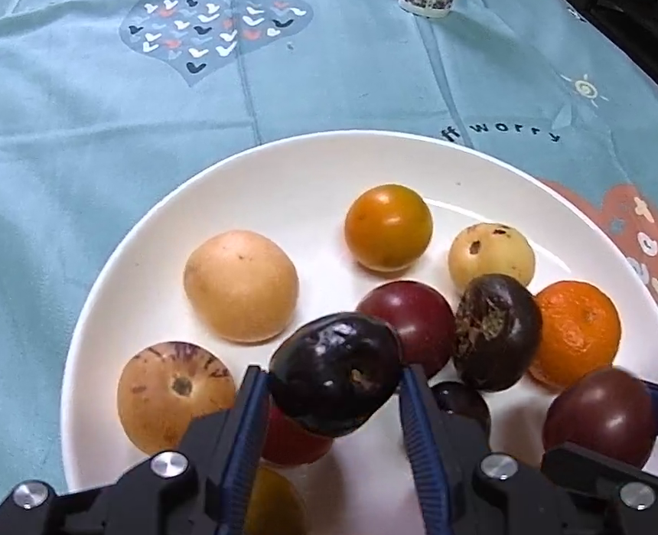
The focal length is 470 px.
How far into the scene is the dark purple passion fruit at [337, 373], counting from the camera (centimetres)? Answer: 10.9 cm
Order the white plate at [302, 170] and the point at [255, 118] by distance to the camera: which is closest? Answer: the white plate at [302, 170]
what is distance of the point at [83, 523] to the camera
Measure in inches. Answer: 2.6 in
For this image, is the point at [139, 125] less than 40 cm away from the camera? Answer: yes
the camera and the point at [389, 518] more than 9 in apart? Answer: no
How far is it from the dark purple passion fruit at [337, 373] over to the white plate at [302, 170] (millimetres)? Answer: 131 mm
